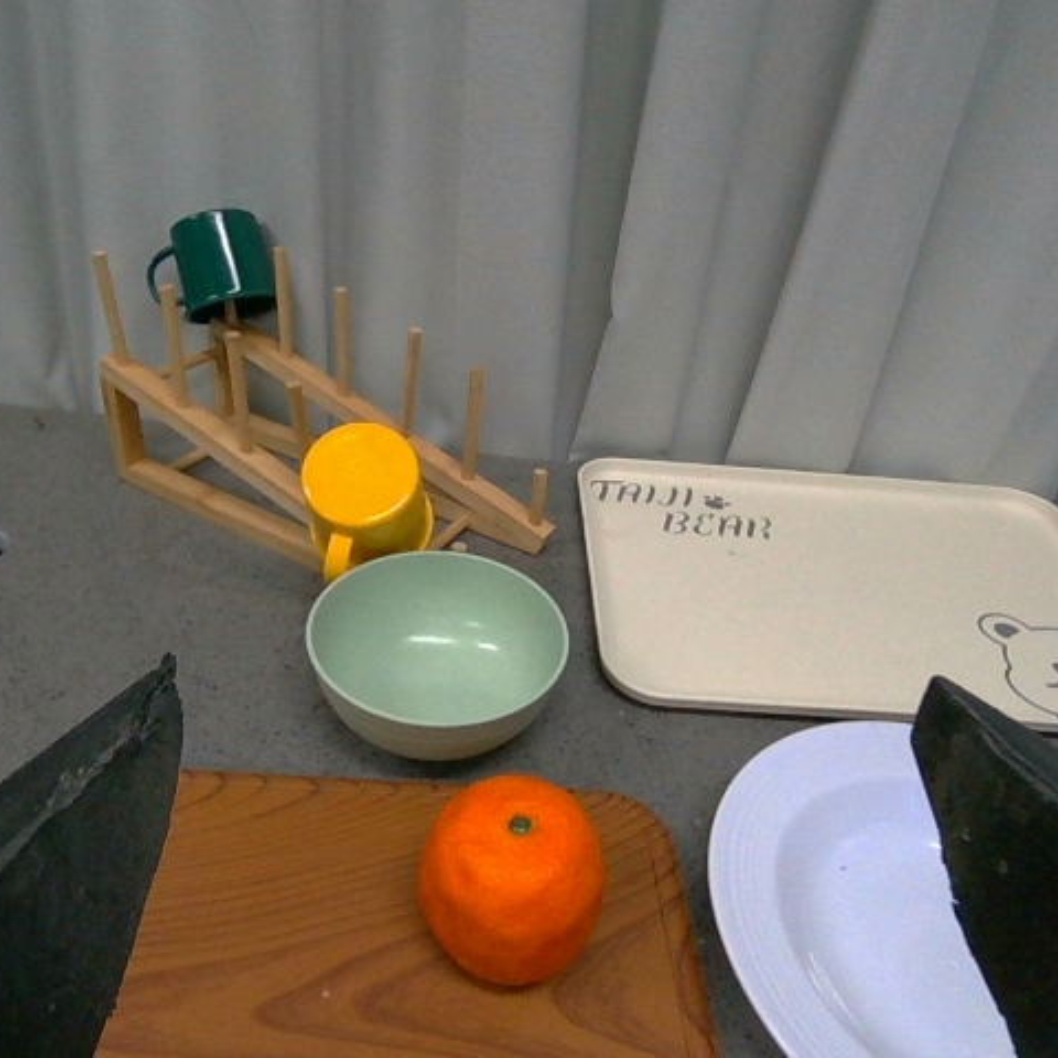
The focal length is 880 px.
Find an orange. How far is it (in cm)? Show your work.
Position in the image: (510, 876)
Endpoints: (482, 982), (542, 781)
Span in the image = √((542 − 482)² + (982 − 781)²) = 210 px
Physical span ≈ 7.9 cm
Distance from the camera = focal length × physical span ÷ span in the image = 880 × 7.9 ÷ 210 = 33.1 cm
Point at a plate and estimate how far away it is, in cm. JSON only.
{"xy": [836, 904], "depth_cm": 39.6}
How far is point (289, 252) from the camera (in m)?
0.675
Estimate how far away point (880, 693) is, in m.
0.527
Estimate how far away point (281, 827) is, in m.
0.408
